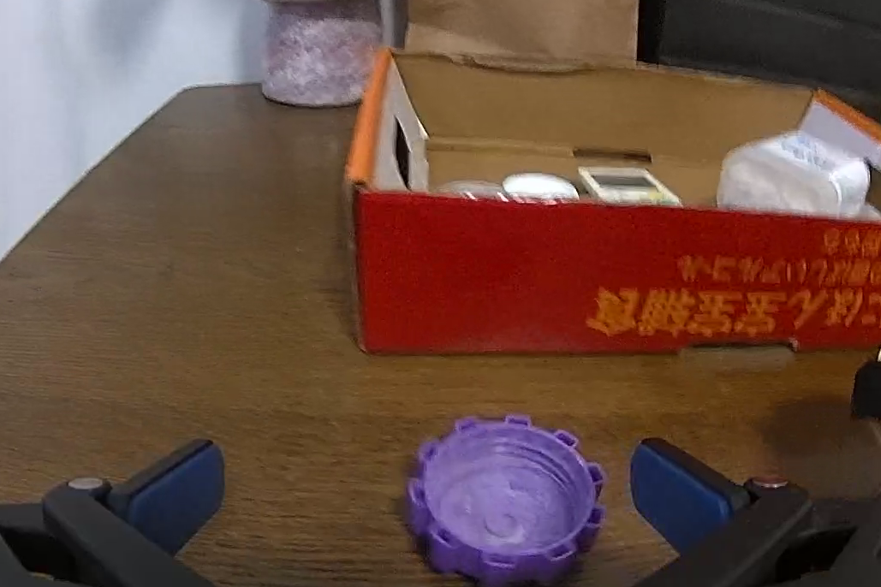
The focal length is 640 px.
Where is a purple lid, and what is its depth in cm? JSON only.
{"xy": [506, 509], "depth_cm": 16.6}
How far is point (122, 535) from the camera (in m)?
0.08
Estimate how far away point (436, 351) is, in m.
0.25
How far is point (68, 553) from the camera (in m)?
0.08
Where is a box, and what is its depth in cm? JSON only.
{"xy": [454, 274], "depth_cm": 22.6}
